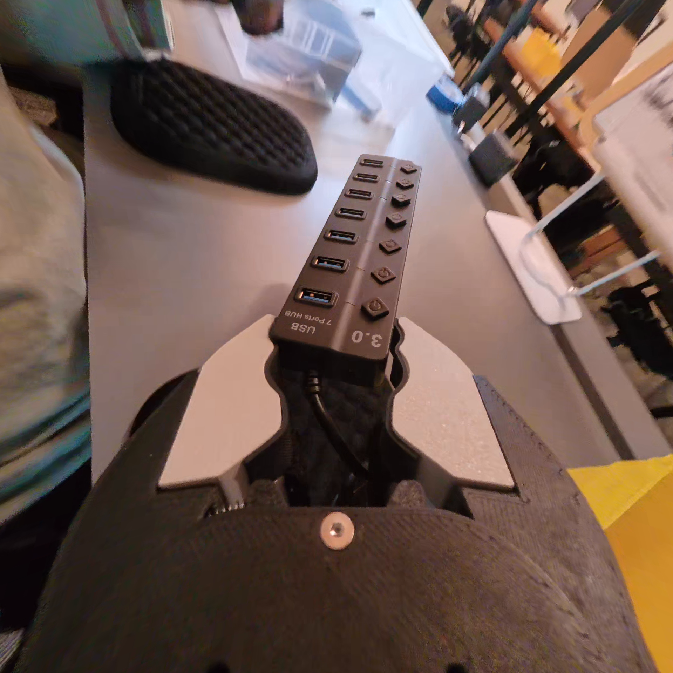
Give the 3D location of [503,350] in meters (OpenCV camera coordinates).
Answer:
(0.216, 0.018, 0.366)

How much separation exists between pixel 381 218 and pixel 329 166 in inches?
9.84

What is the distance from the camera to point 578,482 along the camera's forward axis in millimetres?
261

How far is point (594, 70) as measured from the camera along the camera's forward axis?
1370 millimetres

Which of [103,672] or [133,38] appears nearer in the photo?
[103,672]

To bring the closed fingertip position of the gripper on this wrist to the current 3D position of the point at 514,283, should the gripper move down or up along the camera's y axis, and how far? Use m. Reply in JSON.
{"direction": "up", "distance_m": 0.078}

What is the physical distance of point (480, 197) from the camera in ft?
1.751

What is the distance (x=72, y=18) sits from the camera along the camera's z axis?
20.2cm

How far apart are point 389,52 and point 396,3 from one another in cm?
18.6

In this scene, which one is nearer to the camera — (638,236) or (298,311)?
(298,311)

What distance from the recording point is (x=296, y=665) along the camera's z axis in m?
0.037

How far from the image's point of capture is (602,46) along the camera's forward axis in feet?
4.358

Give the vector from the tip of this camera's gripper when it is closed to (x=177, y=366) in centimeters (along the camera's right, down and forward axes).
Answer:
(-10.5, 2.8, 4.1)

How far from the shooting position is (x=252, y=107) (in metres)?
0.295

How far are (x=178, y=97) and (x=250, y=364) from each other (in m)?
0.296

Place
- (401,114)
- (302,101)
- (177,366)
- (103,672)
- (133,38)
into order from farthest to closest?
(401,114), (302,101), (133,38), (177,366), (103,672)

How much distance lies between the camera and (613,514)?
0.178 meters

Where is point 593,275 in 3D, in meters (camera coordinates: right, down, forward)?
(2.451, -0.584, 2.695)

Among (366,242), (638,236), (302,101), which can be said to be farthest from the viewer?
(638,236)

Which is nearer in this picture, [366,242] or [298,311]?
[298,311]

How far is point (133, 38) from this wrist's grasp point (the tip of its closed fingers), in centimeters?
28.3

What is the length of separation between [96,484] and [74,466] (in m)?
0.203

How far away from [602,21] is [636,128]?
1.730 metres

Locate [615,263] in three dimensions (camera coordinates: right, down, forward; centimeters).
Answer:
(321.6, -83.8, 325.2)

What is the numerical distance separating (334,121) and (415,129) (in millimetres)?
203

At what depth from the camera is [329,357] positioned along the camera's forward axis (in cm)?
10.5

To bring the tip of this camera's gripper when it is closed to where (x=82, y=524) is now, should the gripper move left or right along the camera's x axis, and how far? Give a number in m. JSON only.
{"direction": "left", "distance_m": 0.048}
